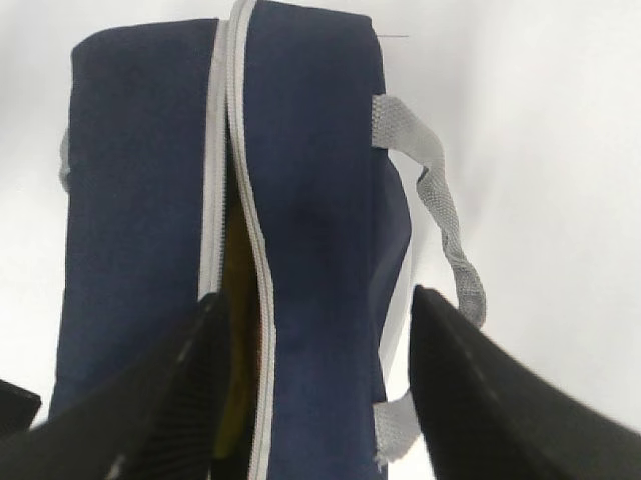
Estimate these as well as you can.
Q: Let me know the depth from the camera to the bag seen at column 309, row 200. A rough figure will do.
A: Somewhere near 0.15 m.
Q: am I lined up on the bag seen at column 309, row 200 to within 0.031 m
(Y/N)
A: Y.
